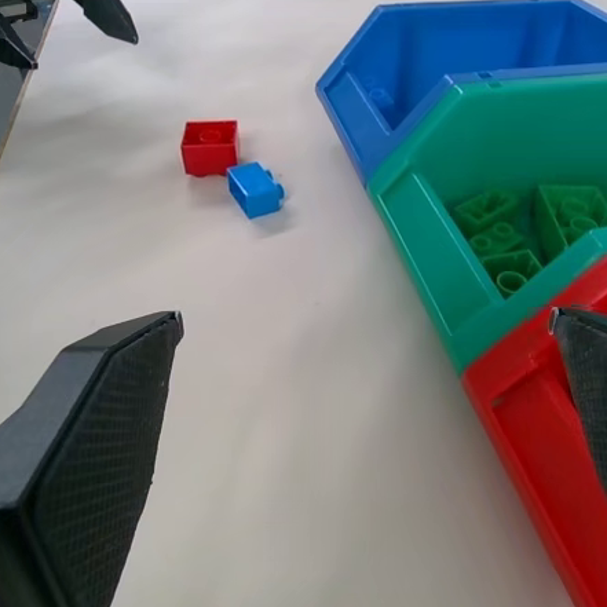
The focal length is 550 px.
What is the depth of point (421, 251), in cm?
23.0
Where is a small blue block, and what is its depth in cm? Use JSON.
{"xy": [255, 189], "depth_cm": 29.7}
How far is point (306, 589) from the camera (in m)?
0.166
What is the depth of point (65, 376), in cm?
7.0
